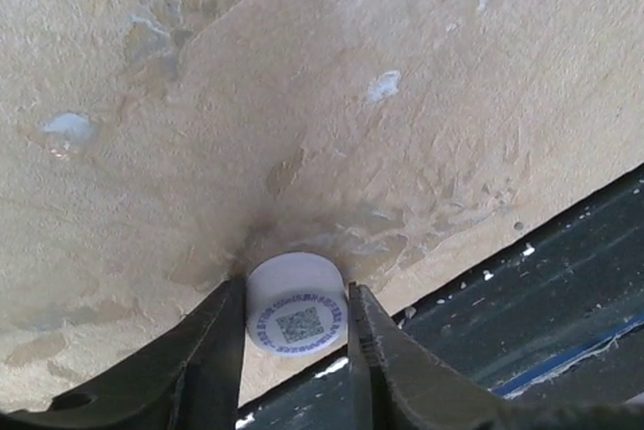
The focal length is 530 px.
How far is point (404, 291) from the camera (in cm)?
16.5
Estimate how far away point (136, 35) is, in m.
0.105
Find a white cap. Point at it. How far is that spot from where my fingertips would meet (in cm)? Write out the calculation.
Where the fingertips would meet: pixel (294, 290), depth ≈ 14.8 cm
White cap: pixel (295, 290), depth ≈ 13.6 cm
Ahead = object depth − fingertip depth = 13.6 − 14.8 = -1.2 cm
Right of the fingertips ≈ 0.1 cm
Down from the fingertips ≈ -0.2 cm
Straight-line distance = √(ahead² + right² + down²) = √((-1.2)² + 0.1² + (-0.2)²) = 1.2 cm
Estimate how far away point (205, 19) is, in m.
0.106
